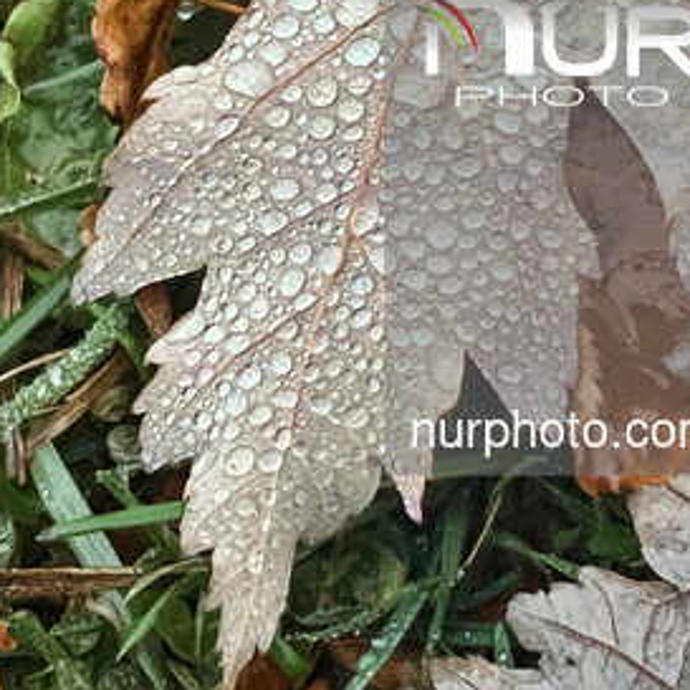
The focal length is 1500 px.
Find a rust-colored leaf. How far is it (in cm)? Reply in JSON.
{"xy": [628, 314], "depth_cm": 16.2}
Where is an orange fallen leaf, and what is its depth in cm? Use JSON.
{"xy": [140, 29], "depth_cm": 16.7}
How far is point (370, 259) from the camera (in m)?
0.149
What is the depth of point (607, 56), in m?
0.151
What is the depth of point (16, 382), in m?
0.176
